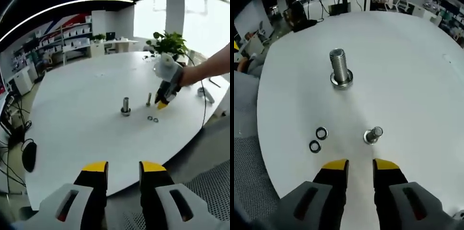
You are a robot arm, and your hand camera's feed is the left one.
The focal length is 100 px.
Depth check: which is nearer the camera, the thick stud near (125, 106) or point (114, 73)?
thick stud near (125, 106)
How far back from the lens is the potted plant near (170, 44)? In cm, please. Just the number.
66.8
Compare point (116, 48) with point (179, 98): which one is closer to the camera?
point (179, 98)
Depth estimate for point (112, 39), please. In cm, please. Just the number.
306.0
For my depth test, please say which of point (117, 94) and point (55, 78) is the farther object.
point (55, 78)
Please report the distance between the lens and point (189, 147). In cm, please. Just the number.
25.3
